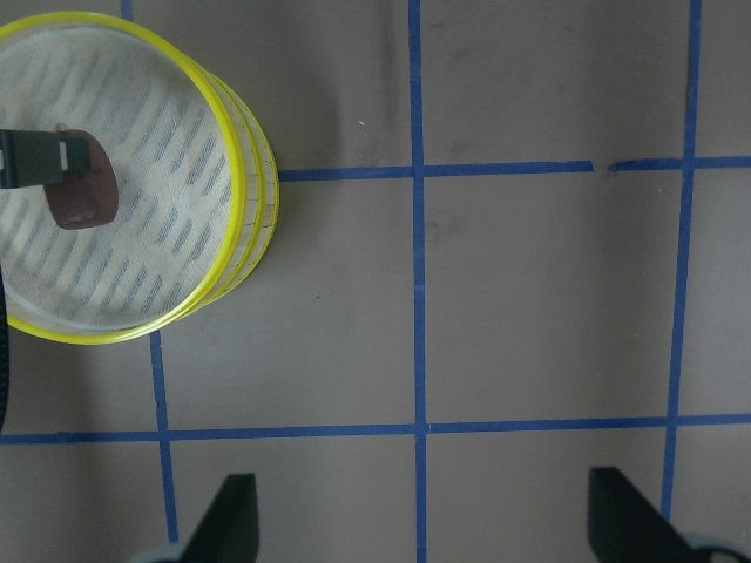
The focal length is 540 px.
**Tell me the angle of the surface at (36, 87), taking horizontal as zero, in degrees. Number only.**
15

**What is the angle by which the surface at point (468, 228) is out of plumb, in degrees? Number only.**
90

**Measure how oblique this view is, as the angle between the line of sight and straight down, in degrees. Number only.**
10

